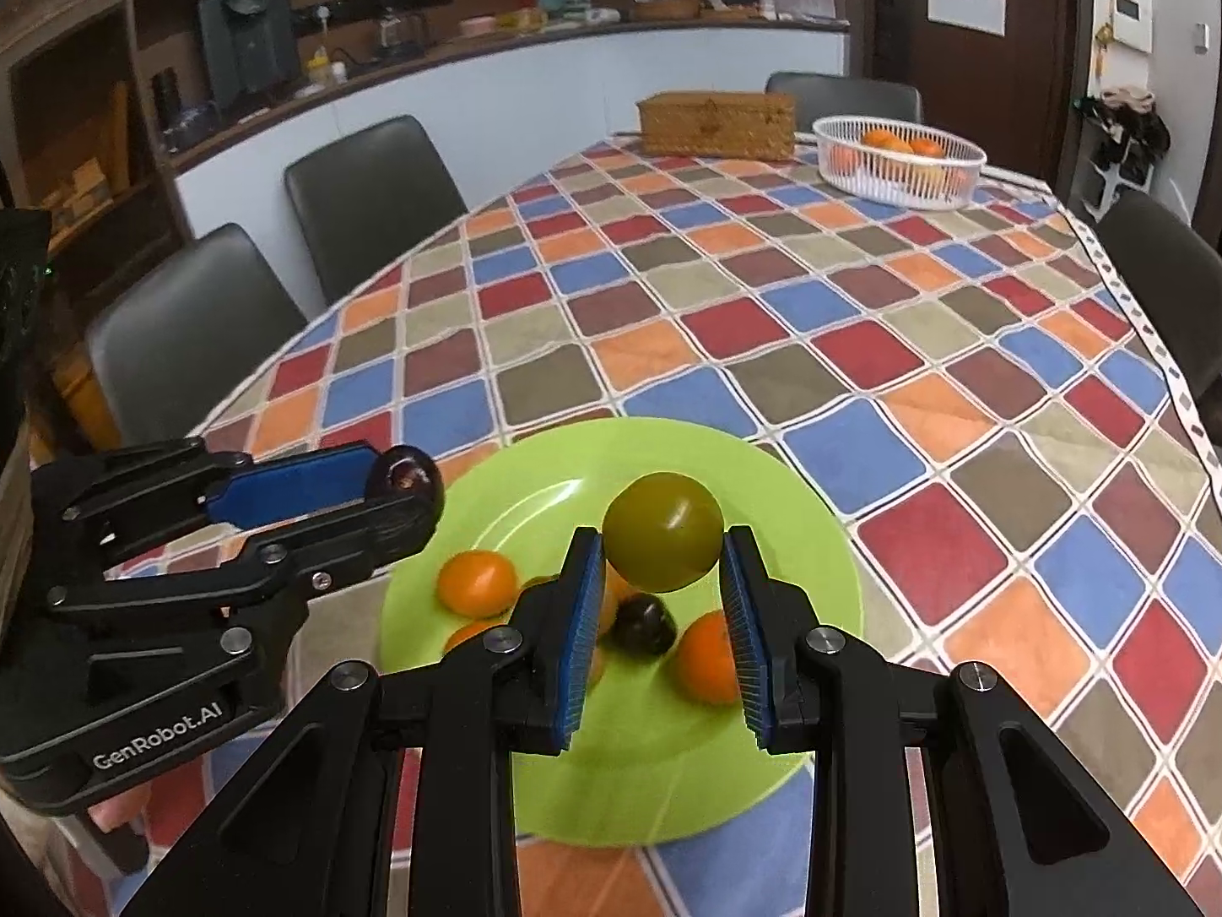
3 inches wide hole, the green fruit near (663, 529) pass or not
Answer:
yes
Give me the direct distance from the green fruit near (663, 529) to the worktop near (824, 344). In inches, please. Leave out the unit.
Answer:
11.7
which of the green fruit near (663, 529) and the worktop near (824, 344) does the camera see from farther away
Answer:
worktop
